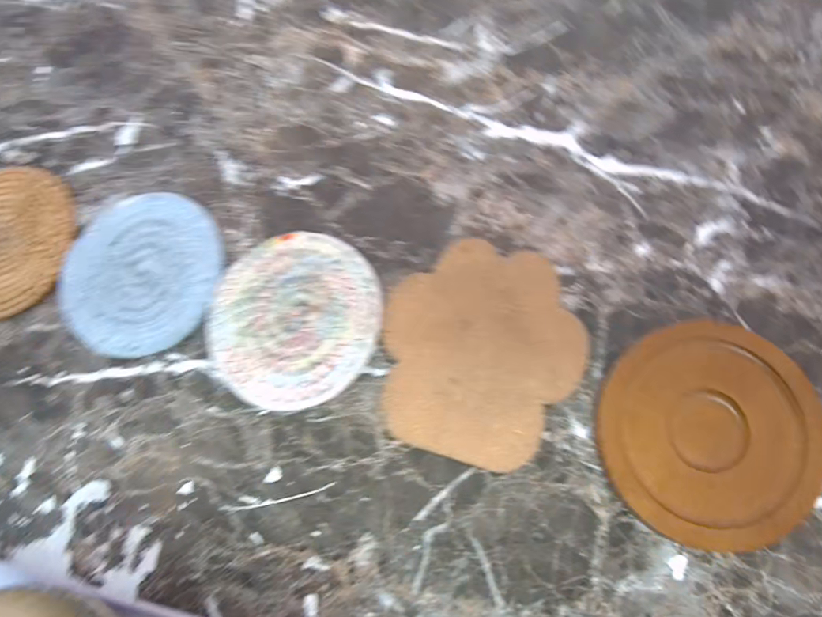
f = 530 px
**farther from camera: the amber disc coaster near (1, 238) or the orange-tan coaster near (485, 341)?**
For the amber disc coaster near (1, 238) versus the orange-tan coaster near (485, 341), the deeper object is the amber disc coaster.

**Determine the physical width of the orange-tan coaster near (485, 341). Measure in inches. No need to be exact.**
The true width of the orange-tan coaster near (485, 341) is 4in.

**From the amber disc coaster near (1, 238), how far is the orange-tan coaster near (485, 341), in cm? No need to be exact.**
As the crow flies, the amber disc coaster near (1, 238) to the orange-tan coaster near (485, 341) is 33cm.

